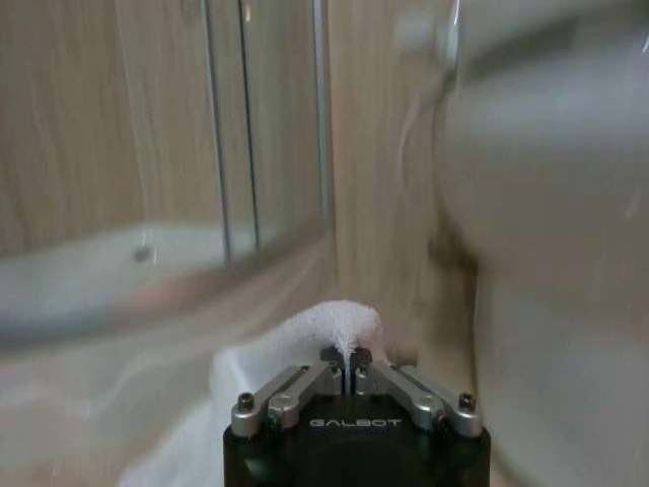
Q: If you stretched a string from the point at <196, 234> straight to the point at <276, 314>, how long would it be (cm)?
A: I get 51.3 cm.
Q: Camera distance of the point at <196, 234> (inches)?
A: 45.4 in.
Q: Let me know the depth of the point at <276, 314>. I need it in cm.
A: 79.8 cm.
